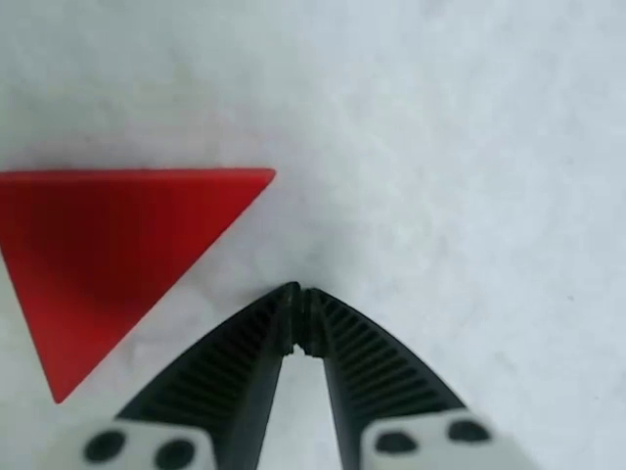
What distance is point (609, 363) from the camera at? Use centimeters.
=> It's roughly 11.9 centimeters from the lens.
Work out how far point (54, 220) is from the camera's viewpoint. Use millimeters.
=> Close to 102 millimeters.
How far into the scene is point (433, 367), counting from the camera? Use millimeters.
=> Around 123 millimeters.
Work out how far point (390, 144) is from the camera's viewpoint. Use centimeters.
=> It's about 9.8 centimeters away.
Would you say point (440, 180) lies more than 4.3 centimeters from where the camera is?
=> Yes
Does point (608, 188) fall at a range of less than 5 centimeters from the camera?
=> No
